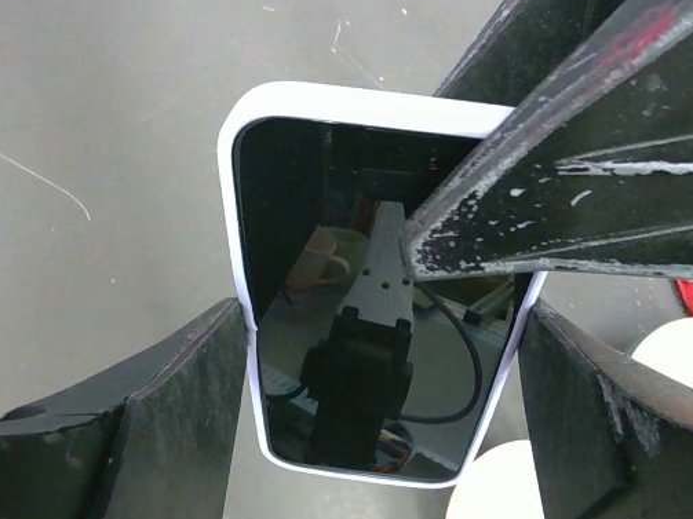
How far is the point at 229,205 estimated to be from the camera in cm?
11.9

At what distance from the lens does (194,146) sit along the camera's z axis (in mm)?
469

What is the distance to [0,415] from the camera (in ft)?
1.271

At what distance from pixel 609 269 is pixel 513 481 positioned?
0.290m

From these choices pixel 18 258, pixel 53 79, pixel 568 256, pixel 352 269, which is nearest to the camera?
pixel 568 256

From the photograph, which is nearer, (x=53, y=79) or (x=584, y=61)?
(x=584, y=61)

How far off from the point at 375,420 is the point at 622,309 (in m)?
0.368

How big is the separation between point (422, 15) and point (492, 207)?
20.06 inches

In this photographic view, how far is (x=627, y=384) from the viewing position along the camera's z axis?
84 mm

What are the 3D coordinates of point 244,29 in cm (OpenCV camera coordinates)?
(-9.7, -22.1, 51.4)

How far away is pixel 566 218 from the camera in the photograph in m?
0.098

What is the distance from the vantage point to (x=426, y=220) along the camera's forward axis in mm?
102

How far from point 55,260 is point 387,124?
398mm

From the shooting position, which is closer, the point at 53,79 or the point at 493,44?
the point at 493,44

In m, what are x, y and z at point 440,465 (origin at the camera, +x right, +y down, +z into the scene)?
(0.032, 0.071, 0.186)

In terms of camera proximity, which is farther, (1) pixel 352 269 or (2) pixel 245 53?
(2) pixel 245 53

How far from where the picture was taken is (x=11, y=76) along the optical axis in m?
0.475

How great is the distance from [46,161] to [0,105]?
0.069m

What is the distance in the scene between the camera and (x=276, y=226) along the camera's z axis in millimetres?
125

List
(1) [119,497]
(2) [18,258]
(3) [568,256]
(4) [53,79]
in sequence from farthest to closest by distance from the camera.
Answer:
1. (4) [53,79]
2. (2) [18,258]
3. (3) [568,256]
4. (1) [119,497]

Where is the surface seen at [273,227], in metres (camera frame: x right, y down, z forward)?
(-0.017, -0.007, 0.125)

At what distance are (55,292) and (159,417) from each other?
378 millimetres

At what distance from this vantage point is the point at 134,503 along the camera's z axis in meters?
0.082
